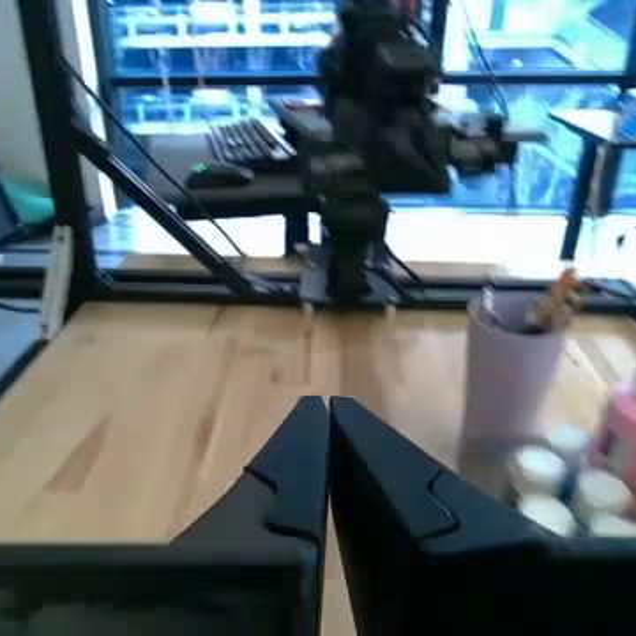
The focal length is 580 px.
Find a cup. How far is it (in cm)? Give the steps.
Pixel: (509, 359)
Edges: (467, 366), (553, 371)
Span in pixels = sqrt((553 - 467)**2 + (371 - 366)**2) = 86 px
True span ~ 6.4 cm
Depth = focal length * true span / span in pixels = 580 * 6.4 / 86 = 43.2 cm
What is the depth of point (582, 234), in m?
2.632
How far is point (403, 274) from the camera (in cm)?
80.6
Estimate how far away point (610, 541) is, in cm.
3.5
